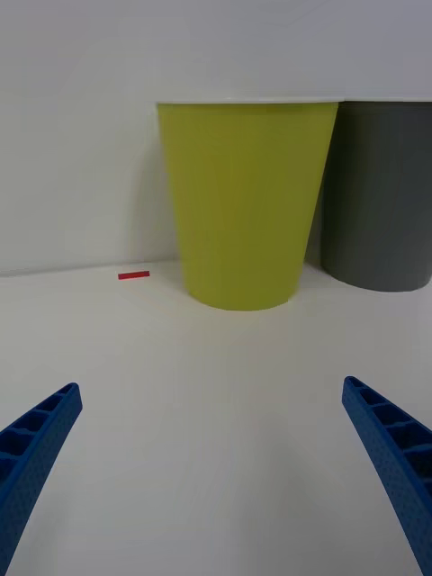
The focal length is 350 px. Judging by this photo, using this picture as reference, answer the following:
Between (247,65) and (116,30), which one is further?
(247,65)

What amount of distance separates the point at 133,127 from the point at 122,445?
390 millimetres

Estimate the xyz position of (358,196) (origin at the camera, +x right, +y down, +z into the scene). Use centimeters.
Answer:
(17.6, -11.4, 43.1)

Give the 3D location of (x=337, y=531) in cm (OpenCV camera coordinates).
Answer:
(7.3, 14.5, 21.0)

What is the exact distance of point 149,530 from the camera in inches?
8.41

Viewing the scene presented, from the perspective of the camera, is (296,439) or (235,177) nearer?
(296,439)

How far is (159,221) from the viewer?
540 millimetres

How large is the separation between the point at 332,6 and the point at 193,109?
11.19 inches

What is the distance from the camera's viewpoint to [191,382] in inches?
13.02

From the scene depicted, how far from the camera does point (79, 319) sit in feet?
1.403

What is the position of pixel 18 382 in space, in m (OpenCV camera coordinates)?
(-0.187, 0.088, 0.335)

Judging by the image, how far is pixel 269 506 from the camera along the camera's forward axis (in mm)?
225

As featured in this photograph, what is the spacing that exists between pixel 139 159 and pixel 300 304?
294 millimetres

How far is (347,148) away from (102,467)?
0.413 meters

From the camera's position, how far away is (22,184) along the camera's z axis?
47.5cm

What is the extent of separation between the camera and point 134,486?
24.0 cm

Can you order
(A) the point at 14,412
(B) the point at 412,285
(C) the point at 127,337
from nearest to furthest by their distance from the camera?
(A) the point at 14,412, (C) the point at 127,337, (B) the point at 412,285

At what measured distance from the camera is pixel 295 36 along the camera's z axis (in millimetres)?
449

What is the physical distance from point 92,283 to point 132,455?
300mm

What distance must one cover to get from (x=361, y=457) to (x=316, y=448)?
3.2 cm

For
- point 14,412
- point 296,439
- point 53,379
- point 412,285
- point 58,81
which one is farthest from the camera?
point 412,285

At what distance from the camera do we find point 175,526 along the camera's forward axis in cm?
21.5

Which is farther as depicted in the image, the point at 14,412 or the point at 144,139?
the point at 144,139
